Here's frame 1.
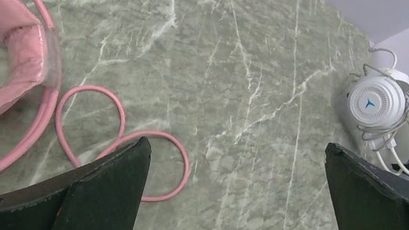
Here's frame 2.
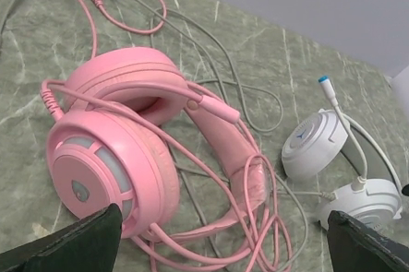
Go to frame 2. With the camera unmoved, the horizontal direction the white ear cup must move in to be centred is left.
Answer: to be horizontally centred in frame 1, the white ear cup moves left.
